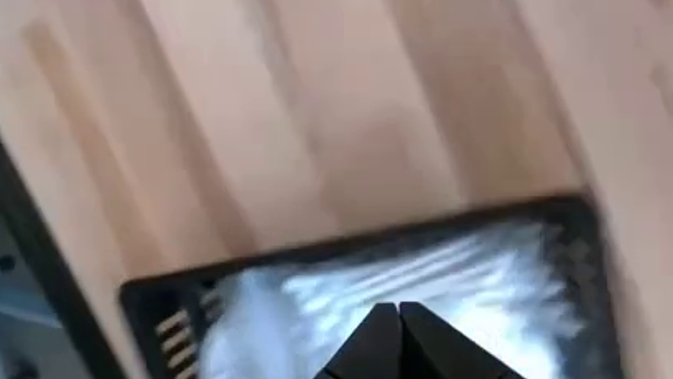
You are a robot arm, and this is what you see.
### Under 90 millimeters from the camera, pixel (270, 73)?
No

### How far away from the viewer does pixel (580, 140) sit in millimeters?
Approx. 185 millimeters

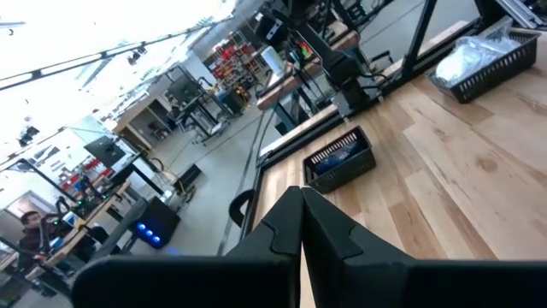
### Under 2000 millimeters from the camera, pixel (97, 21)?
No

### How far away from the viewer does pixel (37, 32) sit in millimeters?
Approx. 3582 millimeters

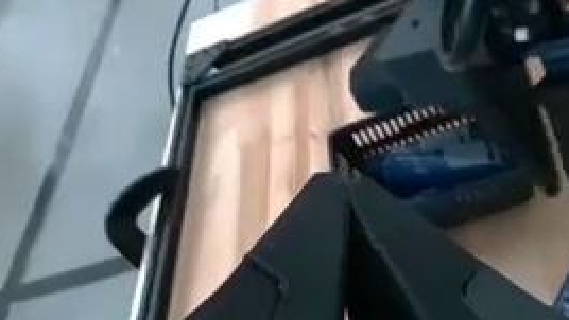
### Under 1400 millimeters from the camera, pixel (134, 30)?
No

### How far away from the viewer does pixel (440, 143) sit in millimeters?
Approx. 577 millimeters

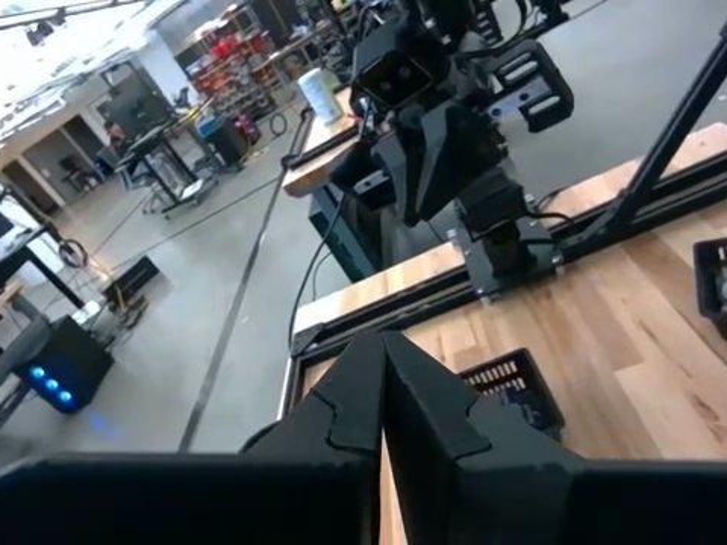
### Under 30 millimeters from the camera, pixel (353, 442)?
No

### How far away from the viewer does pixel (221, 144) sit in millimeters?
Approx. 6175 millimeters

